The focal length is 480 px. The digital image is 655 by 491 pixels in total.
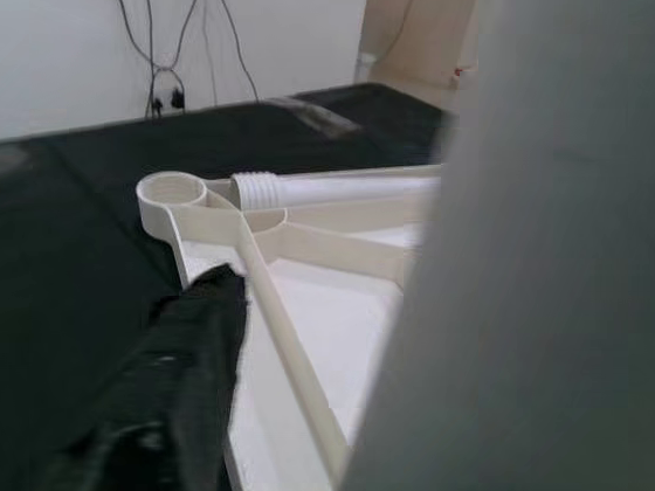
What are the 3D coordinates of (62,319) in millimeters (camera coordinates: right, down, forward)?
(-158, 44, 281)

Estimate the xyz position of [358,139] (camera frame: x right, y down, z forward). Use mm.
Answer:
(37, -126, 553)

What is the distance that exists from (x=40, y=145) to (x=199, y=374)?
484mm

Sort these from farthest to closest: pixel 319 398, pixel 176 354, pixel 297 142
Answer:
1. pixel 297 142
2. pixel 319 398
3. pixel 176 354

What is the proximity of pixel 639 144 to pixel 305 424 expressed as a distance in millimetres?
181

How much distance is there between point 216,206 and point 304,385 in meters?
0.179

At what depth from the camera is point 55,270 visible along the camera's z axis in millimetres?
315

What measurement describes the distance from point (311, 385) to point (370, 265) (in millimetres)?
133

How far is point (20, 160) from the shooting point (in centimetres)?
43.1

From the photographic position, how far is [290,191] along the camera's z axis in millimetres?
367

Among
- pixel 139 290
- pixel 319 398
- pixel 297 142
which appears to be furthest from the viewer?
pixel 297 142

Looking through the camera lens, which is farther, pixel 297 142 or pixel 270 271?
pixel 297 142

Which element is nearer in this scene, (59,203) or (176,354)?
(176,354)

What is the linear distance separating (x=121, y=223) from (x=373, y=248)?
196 millimetres

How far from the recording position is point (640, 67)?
0.087m

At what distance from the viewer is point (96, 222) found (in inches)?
14.31

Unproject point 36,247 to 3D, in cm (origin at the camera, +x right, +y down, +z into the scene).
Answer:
(-20.6, 0.1, 33.2)

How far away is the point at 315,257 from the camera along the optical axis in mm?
348

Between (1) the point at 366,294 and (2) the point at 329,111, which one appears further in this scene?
(2) the point at 329,111

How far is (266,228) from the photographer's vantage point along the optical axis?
1.179 ft

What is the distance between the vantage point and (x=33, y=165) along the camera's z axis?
42.5 cm

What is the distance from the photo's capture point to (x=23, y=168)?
420mm
